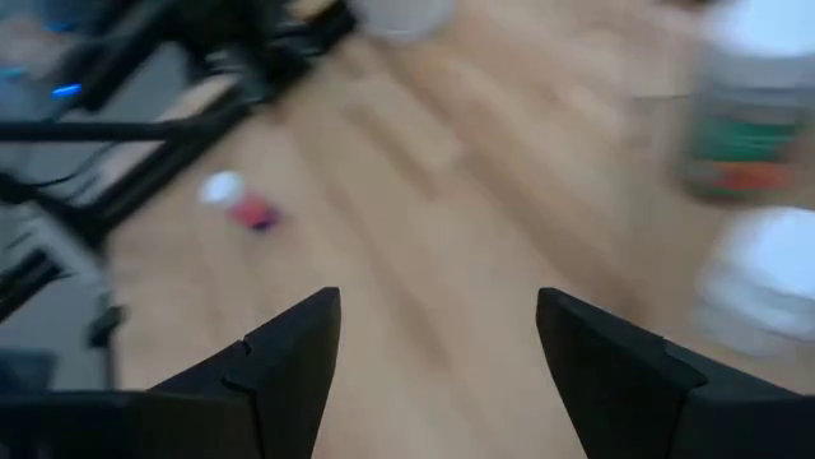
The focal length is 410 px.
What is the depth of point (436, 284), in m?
0.363
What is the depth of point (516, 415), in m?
0.293
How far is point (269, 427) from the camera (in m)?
0.063
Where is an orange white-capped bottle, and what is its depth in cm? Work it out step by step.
Position in the image: (224, 191)
Edge pixels: (207, 180), (276, 220)
Size in pixels = √((276 - 207)² + (220 - 180)²) = 80 px
Actual size ≈ 8.5 cm
Depth = focal length · actual size / size in pixels = 410 · 8.5 / 80 = 43.6 cm
